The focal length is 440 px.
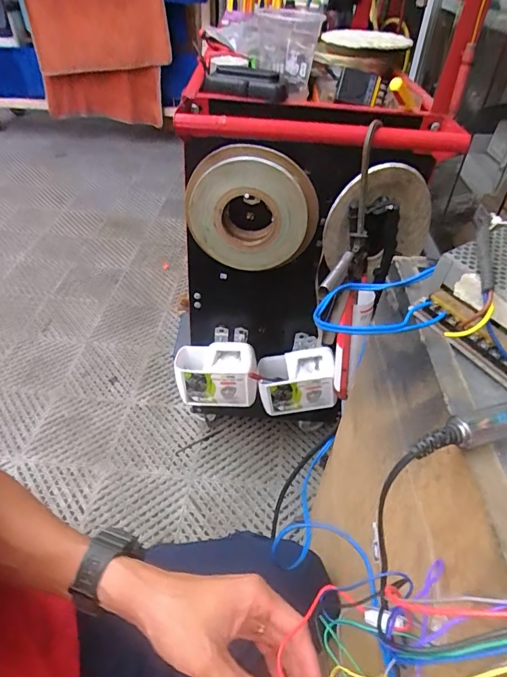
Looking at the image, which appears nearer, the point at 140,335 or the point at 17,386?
the point at 17,386

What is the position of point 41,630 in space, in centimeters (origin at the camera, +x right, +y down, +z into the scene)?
(-21.6, 29.8, 44.5)

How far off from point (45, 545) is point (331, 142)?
20.45 inches

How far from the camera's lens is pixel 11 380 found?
118.3cm

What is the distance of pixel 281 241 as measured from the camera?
2.102ft

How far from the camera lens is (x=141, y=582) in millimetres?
358

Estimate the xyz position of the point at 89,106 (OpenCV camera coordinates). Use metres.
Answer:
(-0.793, -1.116, 2.104)

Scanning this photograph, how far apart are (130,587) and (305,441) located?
74.6 cm

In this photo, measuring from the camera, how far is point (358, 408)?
520mm

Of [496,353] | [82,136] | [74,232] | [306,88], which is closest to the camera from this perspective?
[496,353]

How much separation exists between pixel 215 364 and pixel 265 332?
12.5 cm

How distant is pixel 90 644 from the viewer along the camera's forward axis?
18.71 inches

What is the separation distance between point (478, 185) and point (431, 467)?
0.963 m

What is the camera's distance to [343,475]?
0.561 m

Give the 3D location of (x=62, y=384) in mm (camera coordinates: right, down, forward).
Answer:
(-510, 122, 1162)

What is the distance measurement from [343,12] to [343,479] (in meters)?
0.964

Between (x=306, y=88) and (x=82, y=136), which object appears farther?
(x=82, y=136)

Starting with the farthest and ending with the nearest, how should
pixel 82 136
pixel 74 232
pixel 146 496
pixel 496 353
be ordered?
1. pixel 82 136
2. pixel 74 232
3. pixel 146 496
4. pixel 496 353

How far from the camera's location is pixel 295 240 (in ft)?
2.090

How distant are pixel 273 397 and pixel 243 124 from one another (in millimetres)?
490

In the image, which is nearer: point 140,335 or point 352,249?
point 352,249

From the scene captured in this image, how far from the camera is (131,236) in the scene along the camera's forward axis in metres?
1.682

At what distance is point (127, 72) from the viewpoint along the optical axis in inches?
79.90
